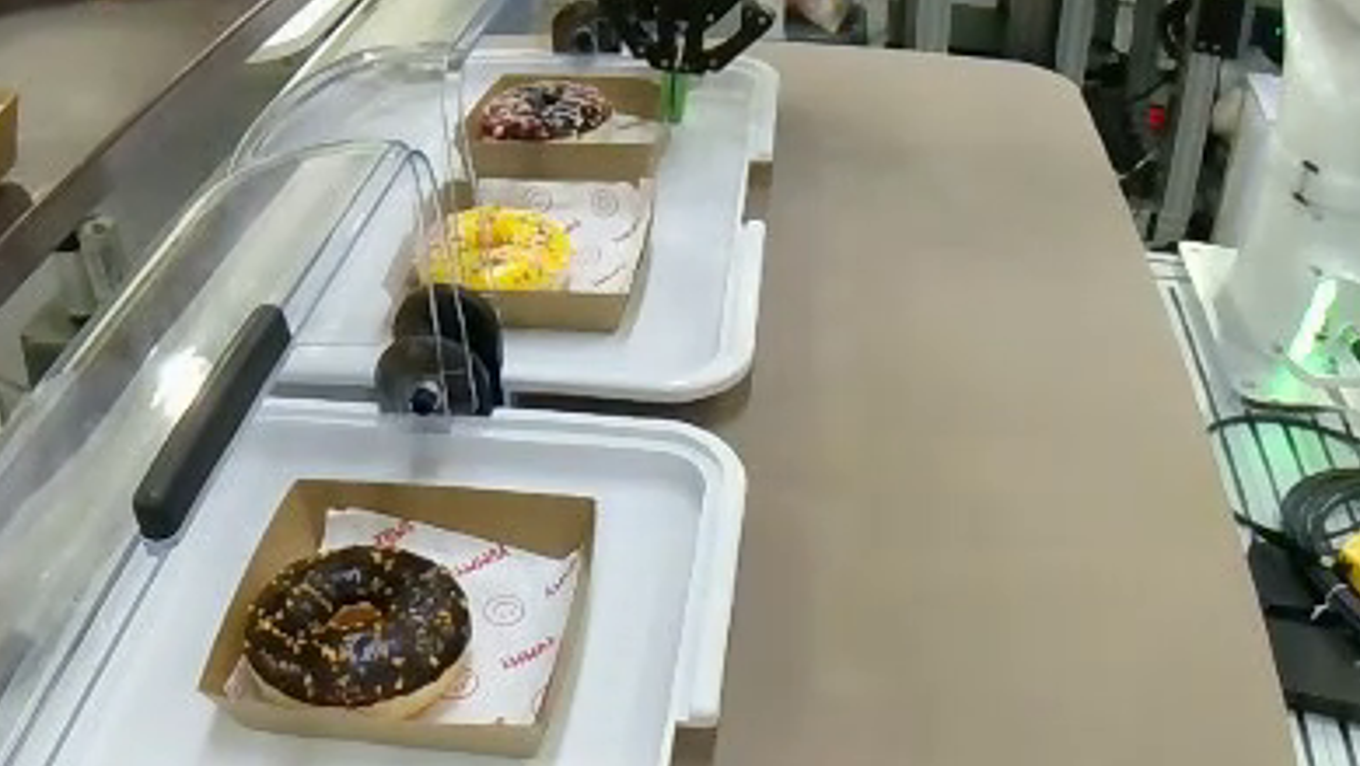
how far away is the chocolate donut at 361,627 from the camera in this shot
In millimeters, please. Approx. 511 millimeters
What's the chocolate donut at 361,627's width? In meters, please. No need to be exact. Approx. 0.09 meters
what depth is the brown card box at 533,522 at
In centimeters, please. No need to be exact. Approx. 56 centimeters
